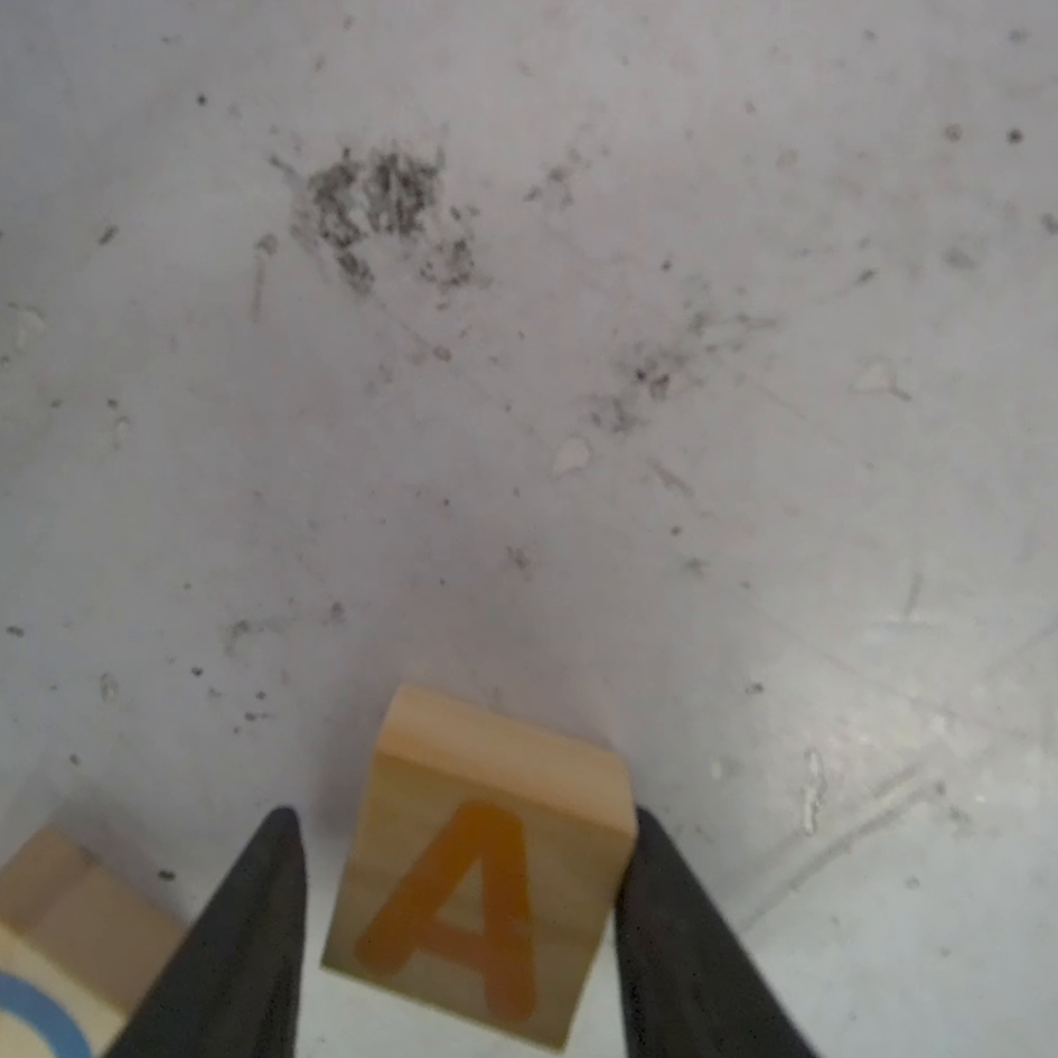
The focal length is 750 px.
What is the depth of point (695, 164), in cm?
8.2
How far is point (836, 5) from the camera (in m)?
0.078
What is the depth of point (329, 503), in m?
0.094
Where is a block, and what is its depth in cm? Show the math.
Position in the image: (497, 811)
Edges: (359, 826), (610, 909)
Apparent size = √((610 − 359)² + (909 − 826)²) = 264 px
Real size ≈ 2.9 cm
Distance = focal length × real size / apparent size = 750 × 2.9 / 264 = 8.2 cm
